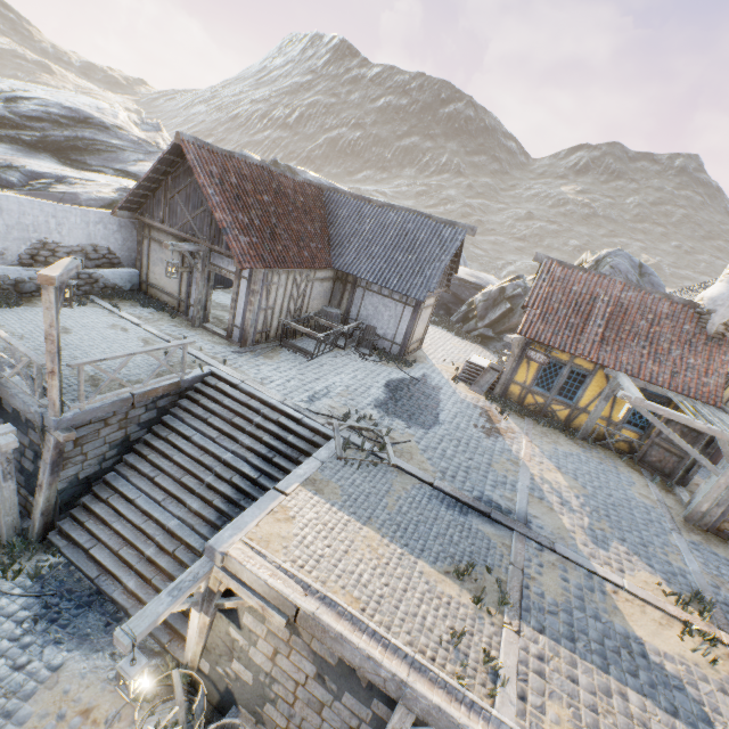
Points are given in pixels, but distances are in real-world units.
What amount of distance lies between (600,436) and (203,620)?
14054 millimetres

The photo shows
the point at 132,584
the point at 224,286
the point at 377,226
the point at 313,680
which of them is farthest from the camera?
the point at 224,286

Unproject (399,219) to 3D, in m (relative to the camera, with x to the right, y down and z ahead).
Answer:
(1.52, -6.38, 16.00)

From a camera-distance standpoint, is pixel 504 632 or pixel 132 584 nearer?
pixel 504 632

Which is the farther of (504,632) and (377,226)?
(377,226)

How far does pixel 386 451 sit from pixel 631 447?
10.2m

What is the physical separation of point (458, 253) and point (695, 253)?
296ft

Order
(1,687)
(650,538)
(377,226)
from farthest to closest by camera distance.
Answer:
(377,226), (650,538), (1,687)

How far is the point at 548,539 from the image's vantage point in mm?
8195

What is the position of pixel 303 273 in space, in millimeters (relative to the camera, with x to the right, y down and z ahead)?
(-2355, -3499, 14086)

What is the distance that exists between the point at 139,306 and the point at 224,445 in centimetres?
762

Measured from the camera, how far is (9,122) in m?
19.7

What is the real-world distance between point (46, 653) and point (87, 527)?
2425 mm

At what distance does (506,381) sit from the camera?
48.7 ft

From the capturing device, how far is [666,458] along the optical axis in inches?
494

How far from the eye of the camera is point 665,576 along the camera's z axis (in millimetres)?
8234

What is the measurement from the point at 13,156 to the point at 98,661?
2278 cm

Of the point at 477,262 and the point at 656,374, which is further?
the point at 477,262

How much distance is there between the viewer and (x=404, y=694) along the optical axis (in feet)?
16.1

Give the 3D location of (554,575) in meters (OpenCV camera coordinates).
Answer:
(3.83, 4.26, 7.35)

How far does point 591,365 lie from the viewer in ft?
43.9

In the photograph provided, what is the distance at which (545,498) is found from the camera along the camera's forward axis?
9711 millimetres

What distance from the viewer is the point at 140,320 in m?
12.6
